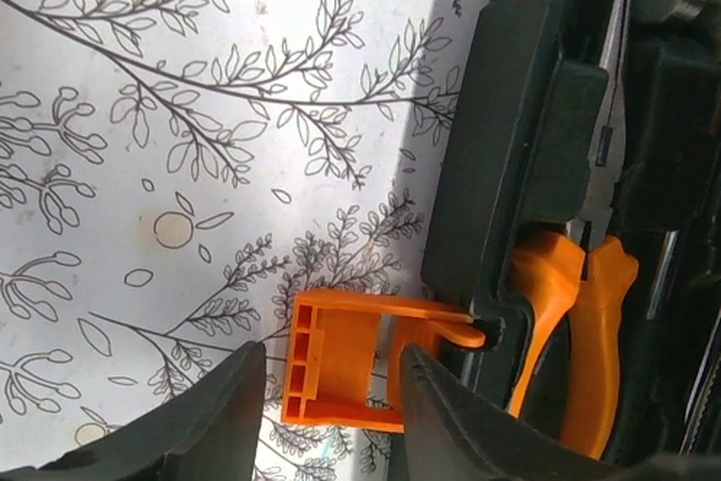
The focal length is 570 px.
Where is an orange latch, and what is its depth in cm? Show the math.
Pixel: (335, 323)
Opposite edges: (377, 429), (391, 296)
Span in the image = sqrt((391 - 377)**2 + (429 - 296)**2) = 134 px
Real span ~ 3.7 cm
Distance from the camera = focal length * real span / span in the image = 570 * 3.7 / 134 = 15.7 cm
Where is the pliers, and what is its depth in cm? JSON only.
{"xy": [576, 273], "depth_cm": 15.5}
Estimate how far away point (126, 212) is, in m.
0.125
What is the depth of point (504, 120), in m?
0.126
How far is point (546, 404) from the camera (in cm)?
17.1
